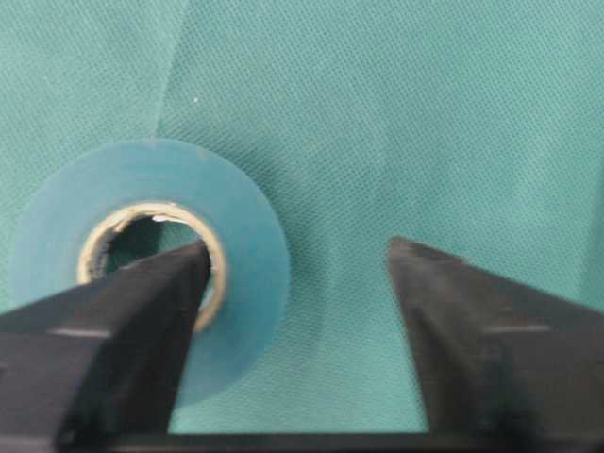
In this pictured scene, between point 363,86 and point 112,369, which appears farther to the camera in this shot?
point 363,86

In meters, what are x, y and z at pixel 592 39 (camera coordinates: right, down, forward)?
(0.095, -0.063, 0.197)

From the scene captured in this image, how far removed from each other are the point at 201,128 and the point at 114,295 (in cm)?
8.6

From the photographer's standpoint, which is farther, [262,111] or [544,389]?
[262,111]

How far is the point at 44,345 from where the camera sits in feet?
0.280

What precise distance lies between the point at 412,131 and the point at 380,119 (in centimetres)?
1.1

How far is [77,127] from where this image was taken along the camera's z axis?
177 millimetres

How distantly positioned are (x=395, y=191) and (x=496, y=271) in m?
0.041

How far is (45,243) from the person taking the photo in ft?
0.521

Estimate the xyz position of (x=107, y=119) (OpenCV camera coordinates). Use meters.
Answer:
(-0.055, -0.034, 0.178)

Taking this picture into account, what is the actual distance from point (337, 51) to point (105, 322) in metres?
0.122

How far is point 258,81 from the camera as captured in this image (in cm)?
18.4

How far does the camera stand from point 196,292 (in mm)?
141

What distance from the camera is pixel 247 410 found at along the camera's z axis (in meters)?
0.183

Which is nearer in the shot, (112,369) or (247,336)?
(112,369)

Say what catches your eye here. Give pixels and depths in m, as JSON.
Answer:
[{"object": "teal tape roll", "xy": [247, 245], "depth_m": 0.166}]

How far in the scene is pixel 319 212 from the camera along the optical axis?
0.610 feet

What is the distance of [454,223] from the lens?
191 mm
